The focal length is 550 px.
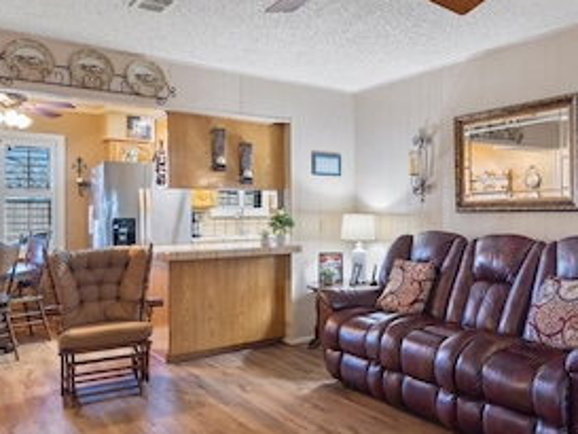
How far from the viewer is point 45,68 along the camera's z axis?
4321 mm

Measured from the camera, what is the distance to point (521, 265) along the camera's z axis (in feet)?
11.8

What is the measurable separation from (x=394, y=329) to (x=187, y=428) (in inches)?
55.9

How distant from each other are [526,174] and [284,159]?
252 centimetres

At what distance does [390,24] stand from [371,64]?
41.0 inches

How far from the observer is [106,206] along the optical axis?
265 inches

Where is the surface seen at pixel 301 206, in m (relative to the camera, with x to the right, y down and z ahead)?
(0.18, -0.11, 5.67)

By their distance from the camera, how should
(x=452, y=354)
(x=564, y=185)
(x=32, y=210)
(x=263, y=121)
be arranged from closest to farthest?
(x=452, y=354) → (x=564, y=185) → (x=263, y=121) → (x=32, y=210)

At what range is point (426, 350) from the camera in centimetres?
323

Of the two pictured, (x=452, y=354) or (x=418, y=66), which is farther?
(x=418, y=66)

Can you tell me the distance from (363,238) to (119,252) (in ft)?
7.05

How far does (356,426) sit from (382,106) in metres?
3.25

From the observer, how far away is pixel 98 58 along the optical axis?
450cm

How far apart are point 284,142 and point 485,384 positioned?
11.4ft

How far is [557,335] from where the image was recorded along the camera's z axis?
299 cm

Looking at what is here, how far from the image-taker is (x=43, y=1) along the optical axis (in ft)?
11.9

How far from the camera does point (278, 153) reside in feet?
18.8

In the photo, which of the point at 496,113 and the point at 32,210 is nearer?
the point at 496,113

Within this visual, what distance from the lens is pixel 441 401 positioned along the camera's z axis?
3120mm

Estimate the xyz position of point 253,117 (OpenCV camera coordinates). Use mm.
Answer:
(-290, -960, 5386)

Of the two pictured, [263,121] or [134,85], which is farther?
[263,121]

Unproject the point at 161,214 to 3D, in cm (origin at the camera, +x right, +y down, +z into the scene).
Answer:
(-125, -3, 602)

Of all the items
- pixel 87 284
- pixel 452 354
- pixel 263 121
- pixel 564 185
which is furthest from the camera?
pixel 263 121
